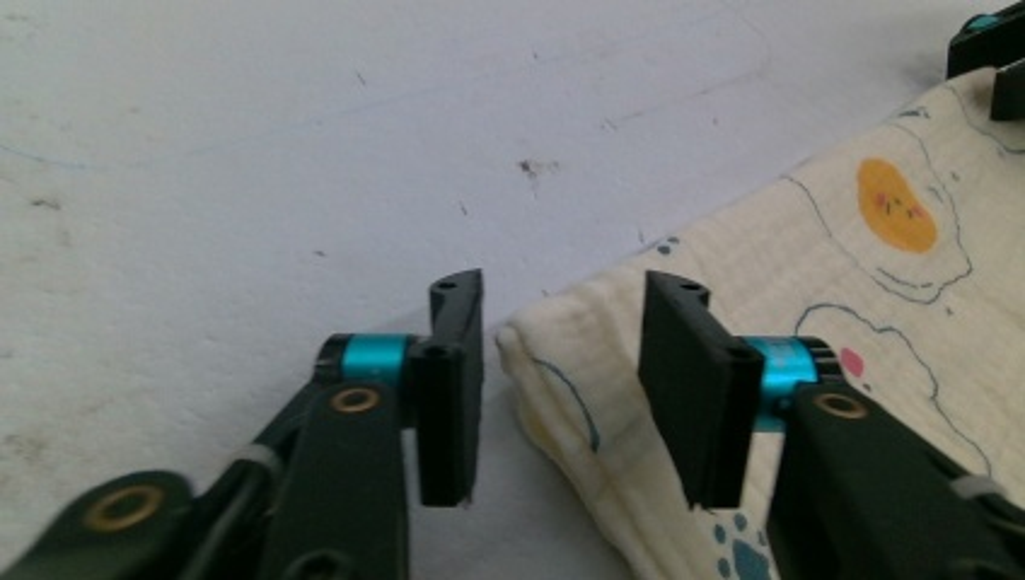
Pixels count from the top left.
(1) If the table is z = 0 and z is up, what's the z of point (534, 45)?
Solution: Its height is 0.0 inches.
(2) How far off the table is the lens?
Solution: It's 4.2 inches up.
